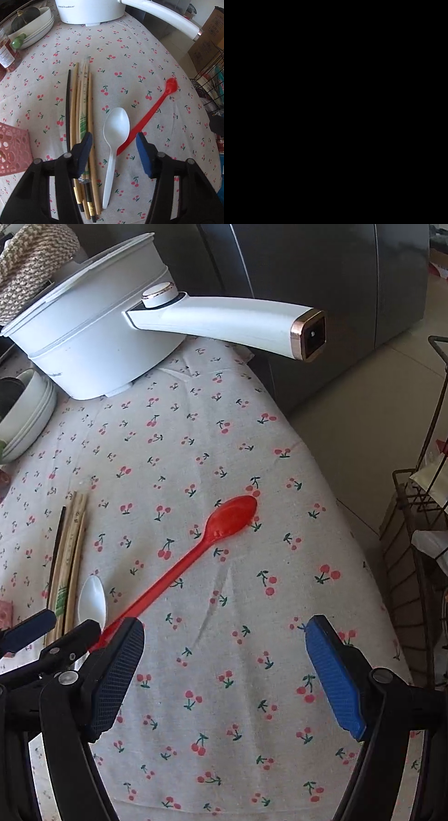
Q1. I want to know how far the point at (175, 84) is from the red spoon at (153, 113). Give it in cm. Return JSON.
A1. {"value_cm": 8.1}

Q2. I want to know how far the point at (76, 62) is from the point at (99, 89). Give it in cm. Return JSON.
A2. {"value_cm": 8.0}

Q3. I want to know how far the white plastic spoon at (116, 130) is from the point at (169, 143). Give it in cm. Return JSON.
A3. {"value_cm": 9.1}

Q4. I want to know how far the point at (150, 42) is from the point at (132, 165). Give it in cm. Return JSON.
A4. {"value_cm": 27.6}

Q5. Depth order question: does the point at (76, 62) come after the point at (132, 165) going away from the camera? Return JSON.
A5. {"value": true}

Q6. How far does the red spoon at (153, 113) lie from the point of view of this shot? Give it in cm. Return JSON.
A6. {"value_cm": 16.3}

Q7. Please compare the point at (99, 89) and the white plastic spoon at (116, 130) and say which is nearer to the camera. Return JSON.
A7. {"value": "white plastic spoon at (116, 130)"}

